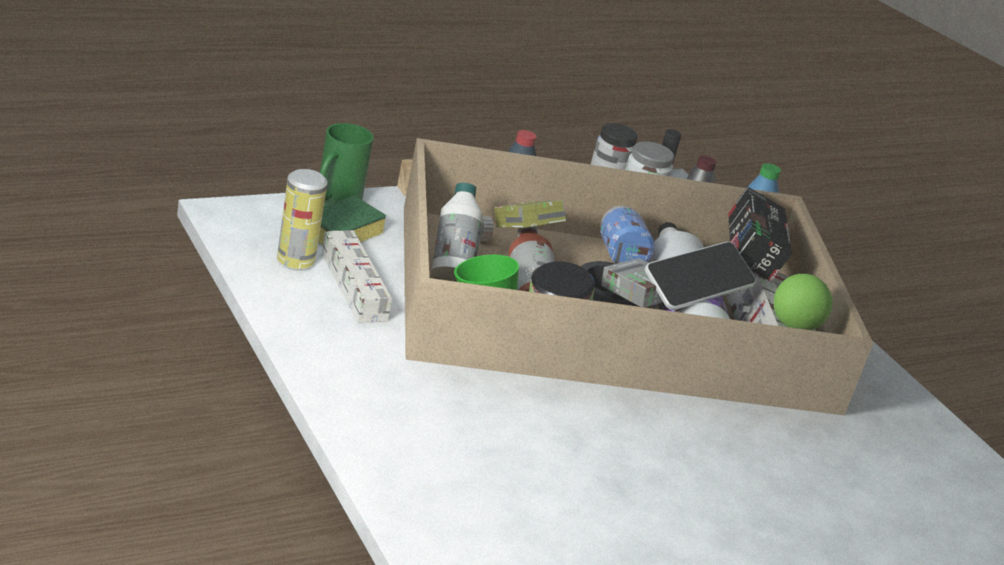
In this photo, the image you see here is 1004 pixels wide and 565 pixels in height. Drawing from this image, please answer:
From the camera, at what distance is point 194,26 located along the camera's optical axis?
4312mm

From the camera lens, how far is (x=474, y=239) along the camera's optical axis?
2.02 meters

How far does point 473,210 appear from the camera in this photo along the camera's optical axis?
2027mm

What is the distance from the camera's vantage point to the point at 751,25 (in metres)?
5.31

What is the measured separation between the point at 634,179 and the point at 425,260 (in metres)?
0.47

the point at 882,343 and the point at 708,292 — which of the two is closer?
the point at 708,292

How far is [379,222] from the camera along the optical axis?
210.6 cm

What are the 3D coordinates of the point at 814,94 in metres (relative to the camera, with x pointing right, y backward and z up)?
(1.043, -4.849, 0.628)

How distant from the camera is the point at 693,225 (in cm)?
224.4

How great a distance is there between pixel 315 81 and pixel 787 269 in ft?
7.32

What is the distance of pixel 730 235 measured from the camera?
2.12 meters

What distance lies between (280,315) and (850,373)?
75.6cm

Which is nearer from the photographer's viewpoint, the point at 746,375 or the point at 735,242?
the point at 746,375

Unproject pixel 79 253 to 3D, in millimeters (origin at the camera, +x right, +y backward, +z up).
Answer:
(-921, -3164, 63)

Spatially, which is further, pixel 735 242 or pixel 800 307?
pixel 735 242

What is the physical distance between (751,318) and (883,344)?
5.264ft

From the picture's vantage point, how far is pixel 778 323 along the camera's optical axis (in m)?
1.96
